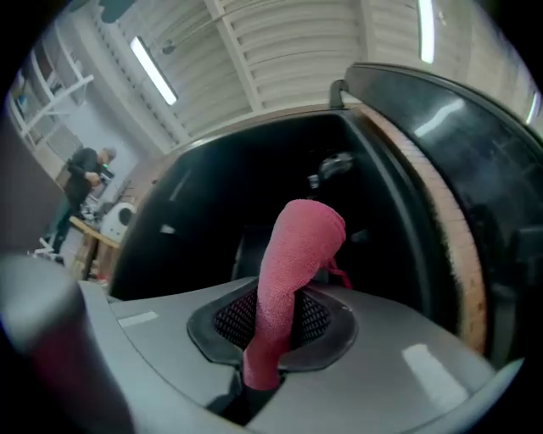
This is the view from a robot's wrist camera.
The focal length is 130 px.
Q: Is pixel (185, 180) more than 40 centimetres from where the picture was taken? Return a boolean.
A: False
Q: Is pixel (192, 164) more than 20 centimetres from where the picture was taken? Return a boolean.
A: True
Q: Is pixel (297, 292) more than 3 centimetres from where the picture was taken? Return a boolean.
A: True
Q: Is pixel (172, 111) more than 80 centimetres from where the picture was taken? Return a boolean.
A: True
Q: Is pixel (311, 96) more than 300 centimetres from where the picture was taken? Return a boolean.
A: False
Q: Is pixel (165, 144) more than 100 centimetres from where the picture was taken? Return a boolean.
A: True
